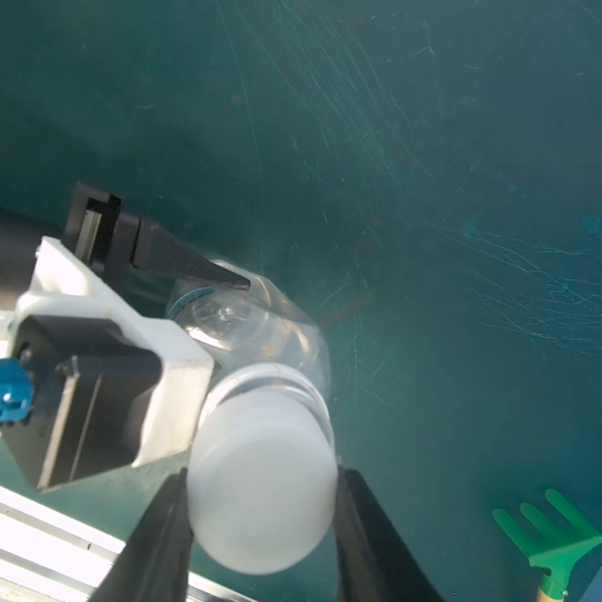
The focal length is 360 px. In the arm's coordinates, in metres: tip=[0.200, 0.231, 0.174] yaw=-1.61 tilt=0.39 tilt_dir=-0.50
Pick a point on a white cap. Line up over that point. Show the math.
White cap: at (264, 511)
Where the gripper would land: (251, 496)
Offset right in the picture ≈ 0.002 m
Offset up in the picture ≈ 0.001 m
Picture right, in the arm's axes = (cos(yaw), sin(yaw)) = (cos(-1.61), sin(-1.61)) = (-0.039, -0.999)
Picture up, in the arm's axes = (-sin(yaw), cos(yaw)) = (0.999, -0.039)
Move = offset right · picture right + offset up · picture up = 0.002 · (-0.039, -0.999) + 0.001 · (0.999, -0.039) = (0.001, -0.002) m
Goal = tip + move = (0.200, 0.231) + (0.001, -0.002) = (0.201, 0.229) m
Length of the move = √(0.001² + (-0.002)²) = 0.002 m
Already lined up (within 0.02 m)? 0.002 < 0.02, so yes
